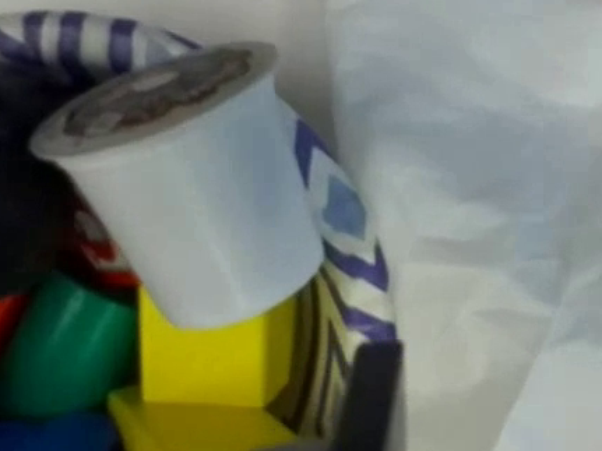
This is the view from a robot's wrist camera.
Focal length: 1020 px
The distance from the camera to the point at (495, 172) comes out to 23.9 cm.
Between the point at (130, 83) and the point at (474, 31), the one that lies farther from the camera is the point at (474, 31).
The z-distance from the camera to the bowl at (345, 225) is 22.8 cm.
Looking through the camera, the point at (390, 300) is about 22.8 cm away.
